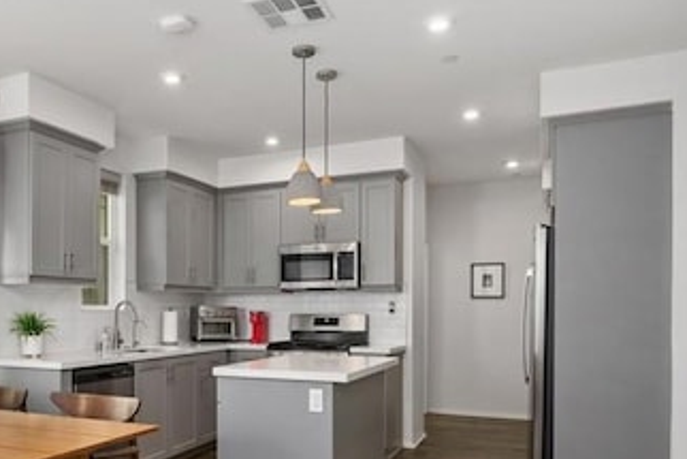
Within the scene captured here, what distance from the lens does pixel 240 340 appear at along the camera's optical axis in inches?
261

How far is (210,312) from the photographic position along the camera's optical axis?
6.36m

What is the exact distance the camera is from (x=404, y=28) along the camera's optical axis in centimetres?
373

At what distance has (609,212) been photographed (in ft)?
14.4

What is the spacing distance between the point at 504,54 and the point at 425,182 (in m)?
3.41

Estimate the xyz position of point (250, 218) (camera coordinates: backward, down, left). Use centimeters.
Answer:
(-647, -10, 95)

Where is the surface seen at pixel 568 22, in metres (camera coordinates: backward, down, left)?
(-3.79, -1.07, -1.15)

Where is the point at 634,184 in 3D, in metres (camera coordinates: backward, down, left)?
(-4.37, -0.25, -1.74)

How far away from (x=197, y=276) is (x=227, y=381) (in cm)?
277

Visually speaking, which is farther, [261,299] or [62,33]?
[261,299]

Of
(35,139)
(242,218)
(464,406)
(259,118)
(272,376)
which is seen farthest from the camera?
(464,406)

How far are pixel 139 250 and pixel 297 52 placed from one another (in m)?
2.72

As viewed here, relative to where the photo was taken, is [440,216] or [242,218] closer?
[242,218]

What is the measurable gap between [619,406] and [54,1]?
400 centimetres

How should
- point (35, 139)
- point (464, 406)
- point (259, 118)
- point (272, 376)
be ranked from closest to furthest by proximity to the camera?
point (272, 376) < point (35, 139) < point (259, 118) < point (464, 406)

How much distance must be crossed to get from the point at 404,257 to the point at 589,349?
6.99 feet

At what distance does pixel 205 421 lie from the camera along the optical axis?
17.9 feet

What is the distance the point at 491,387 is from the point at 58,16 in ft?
20.1

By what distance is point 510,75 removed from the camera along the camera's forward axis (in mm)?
4535

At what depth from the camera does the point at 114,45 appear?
3703 mm

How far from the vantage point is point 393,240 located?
593 cm

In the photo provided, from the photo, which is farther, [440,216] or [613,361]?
[440,216]

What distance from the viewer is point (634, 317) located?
14.1 feet
